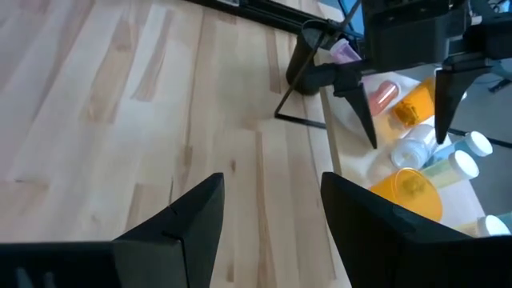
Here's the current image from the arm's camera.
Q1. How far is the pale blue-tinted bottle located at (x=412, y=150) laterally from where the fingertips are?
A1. Right 15.6 cm

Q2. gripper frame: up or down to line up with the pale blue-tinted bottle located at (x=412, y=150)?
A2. Down

